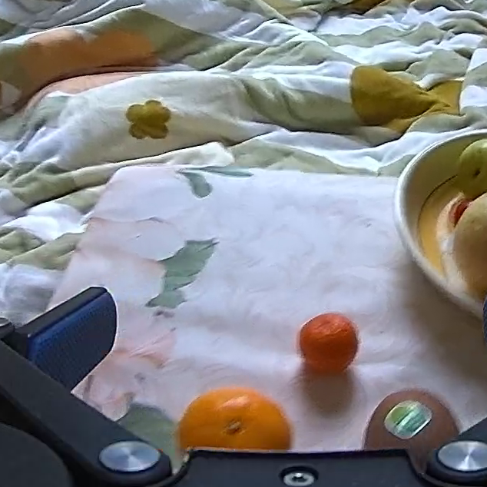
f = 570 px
To end up at the brown kiwi, should the floral cloth at pixel x=238, y=241 be nudged left or right?
=> right
In this wrist-camera image, is the floral cloth at pixel x=238, y=241 farther from the camera than the brown kiwi or closer to it?
=> farther
Is the small tangerine skinnier than 24 mm? Reply YES or NO.
=> NO
Is the small tangerine found to the left or right of the brown kiwi in this wrist-cam image?
=> left
To get the floral cloth at pixel x=238, y=241 onto the small tangerine, is the required image direction down or up?
=> down
To get to the floral cloth at pixel x=238, y=241, does the brown kiwi need to travel up or down in the frame?
=> up
